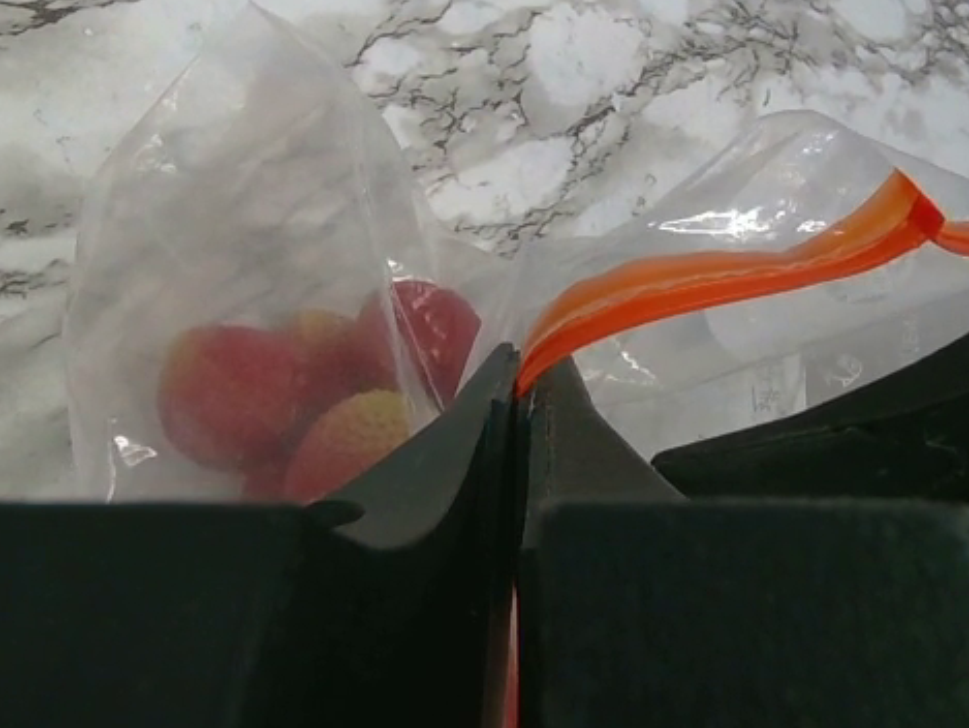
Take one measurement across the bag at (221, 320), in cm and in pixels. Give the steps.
Actual size: about 13.4 cm
Opposite edges: (75, 454), (402, 156)
Size in pixels = sqrt((402 - 75)^2 + (454 - 156)^2) = 442 px
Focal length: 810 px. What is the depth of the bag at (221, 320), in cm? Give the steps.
Distance from the camera = focal length * actual size / size in pixels = 810 * 13.4 / 442 = 24.6 cm
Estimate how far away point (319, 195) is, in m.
0.26
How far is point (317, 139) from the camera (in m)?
0.27
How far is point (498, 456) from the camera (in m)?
0.09
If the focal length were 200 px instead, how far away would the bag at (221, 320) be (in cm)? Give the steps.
Distance from the camera = focal length * actual size / size in pixels = 200 * 13.4 / 442 = 6.1 cm
